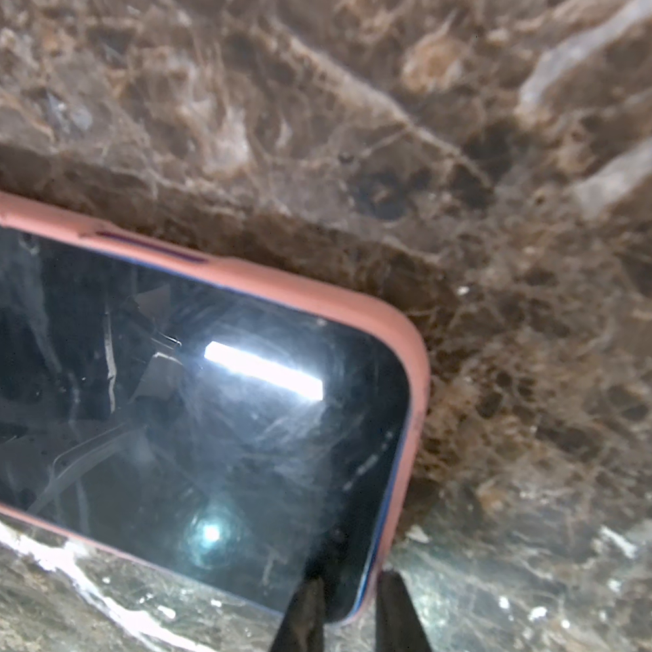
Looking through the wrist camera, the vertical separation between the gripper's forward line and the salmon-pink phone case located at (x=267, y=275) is 2.5 inches up.
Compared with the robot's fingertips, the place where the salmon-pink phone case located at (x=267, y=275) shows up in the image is higher.
